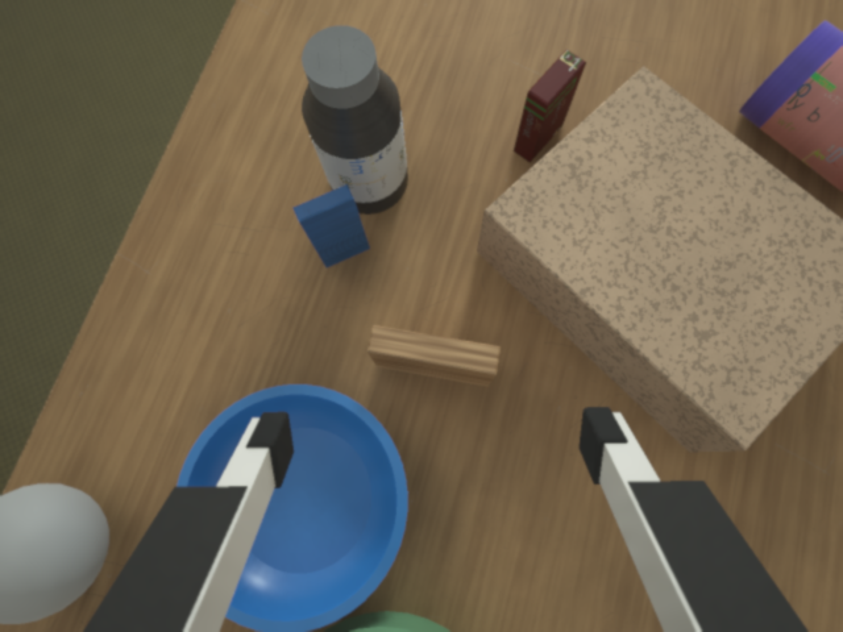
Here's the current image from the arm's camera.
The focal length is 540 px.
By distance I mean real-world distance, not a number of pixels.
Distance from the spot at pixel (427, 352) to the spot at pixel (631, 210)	11.4 cm
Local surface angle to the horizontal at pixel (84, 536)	75 degrees
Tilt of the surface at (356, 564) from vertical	47 degrees
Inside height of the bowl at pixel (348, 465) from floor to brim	2.3 cm
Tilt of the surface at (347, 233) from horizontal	90 degrees
